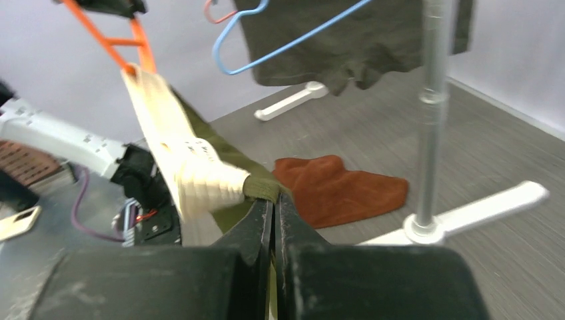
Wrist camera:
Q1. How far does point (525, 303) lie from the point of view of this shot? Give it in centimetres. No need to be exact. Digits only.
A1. 36

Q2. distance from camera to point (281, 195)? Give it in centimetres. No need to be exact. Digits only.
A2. 13

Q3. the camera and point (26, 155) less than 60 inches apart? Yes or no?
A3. yes

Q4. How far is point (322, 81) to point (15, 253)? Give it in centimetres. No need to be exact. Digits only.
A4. 81

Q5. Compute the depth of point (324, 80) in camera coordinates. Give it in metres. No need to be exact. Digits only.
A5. 0.48

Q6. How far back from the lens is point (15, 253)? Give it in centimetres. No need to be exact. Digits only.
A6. 69

